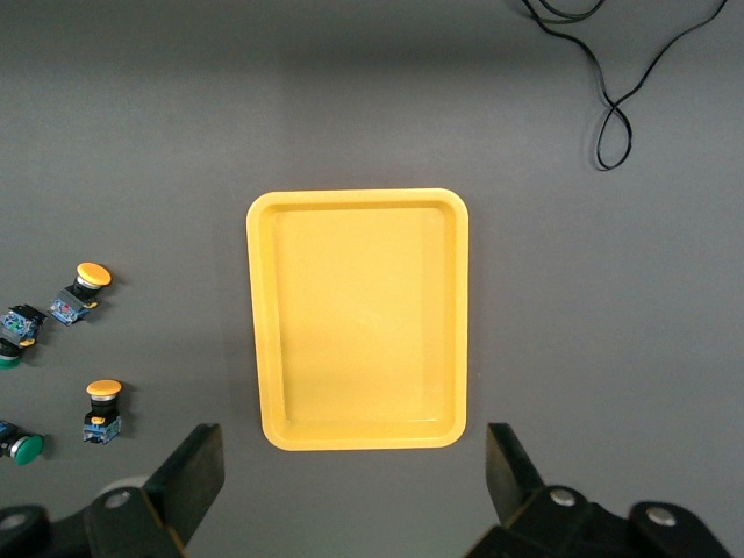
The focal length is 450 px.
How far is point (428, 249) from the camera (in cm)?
56.8
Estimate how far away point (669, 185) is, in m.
0.555
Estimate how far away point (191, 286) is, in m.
0.584
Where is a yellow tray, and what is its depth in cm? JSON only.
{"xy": [357, 319], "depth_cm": 58.6}
